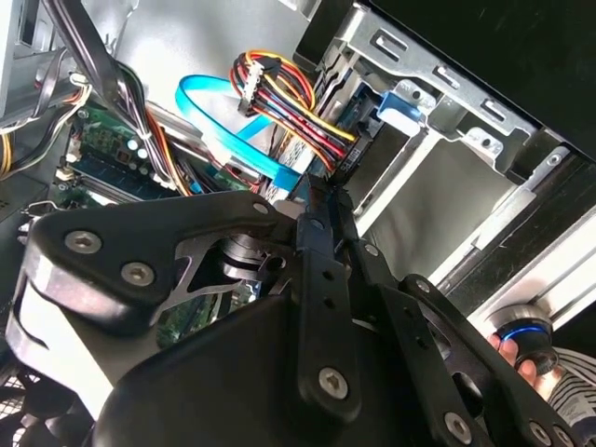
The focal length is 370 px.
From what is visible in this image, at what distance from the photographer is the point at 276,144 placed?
25.1 centimetres

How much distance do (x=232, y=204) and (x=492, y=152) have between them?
0.358ft

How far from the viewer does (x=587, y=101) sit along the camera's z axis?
123mm

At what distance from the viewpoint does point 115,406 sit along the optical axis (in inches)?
2.06

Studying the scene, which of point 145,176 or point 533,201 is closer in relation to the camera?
point 533,201

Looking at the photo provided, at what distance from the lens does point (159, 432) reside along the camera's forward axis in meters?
0.051

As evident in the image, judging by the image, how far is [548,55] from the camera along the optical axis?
11.6 cm

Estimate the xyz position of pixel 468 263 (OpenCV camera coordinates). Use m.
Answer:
(0.076, 0.018, 0.163)

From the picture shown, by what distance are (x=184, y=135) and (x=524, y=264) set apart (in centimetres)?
25.1

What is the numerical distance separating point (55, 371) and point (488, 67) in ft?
0.466

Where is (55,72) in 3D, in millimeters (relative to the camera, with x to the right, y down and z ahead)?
(-135, -84, 205)

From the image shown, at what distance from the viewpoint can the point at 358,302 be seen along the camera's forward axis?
108 mm

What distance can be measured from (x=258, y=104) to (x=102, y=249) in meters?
0.100

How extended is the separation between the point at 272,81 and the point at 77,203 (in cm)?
25.7

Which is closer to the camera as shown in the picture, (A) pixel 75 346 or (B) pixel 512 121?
(A) pixel 75 346

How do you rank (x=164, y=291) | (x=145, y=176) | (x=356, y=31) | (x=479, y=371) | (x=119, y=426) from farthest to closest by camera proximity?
(x=145, y=176)
(x=356, y=31)
(x=479, y=371)
(x=164, y=291)
(x=119, y=426)

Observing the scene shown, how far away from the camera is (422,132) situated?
0.150 m

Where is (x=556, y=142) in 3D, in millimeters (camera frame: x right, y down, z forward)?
(96, -29, 135)

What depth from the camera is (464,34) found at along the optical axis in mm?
113

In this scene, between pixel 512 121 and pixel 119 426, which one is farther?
pixel 512 121

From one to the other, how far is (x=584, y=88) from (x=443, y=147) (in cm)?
13.3

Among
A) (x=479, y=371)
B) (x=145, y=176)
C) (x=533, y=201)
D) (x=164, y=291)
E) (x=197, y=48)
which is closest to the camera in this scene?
(x=164, y=291)

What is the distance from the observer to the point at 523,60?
117mm
